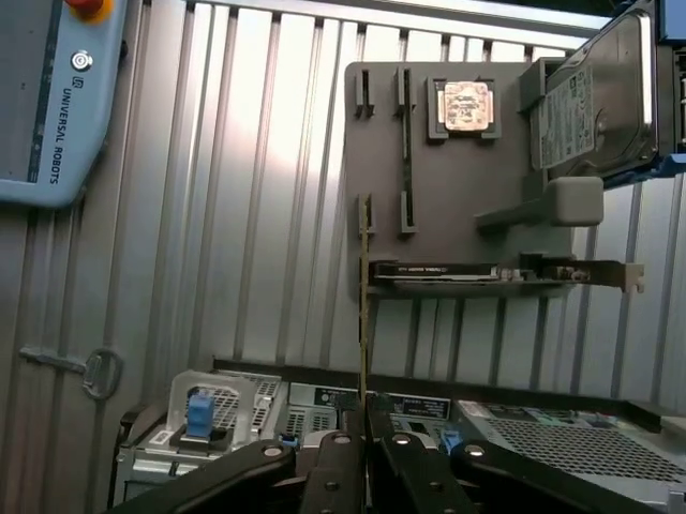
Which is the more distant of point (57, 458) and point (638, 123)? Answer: Point (57, 458).
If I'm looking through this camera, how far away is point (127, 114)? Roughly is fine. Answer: ~380 mm.
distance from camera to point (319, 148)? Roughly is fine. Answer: ~386 mm.
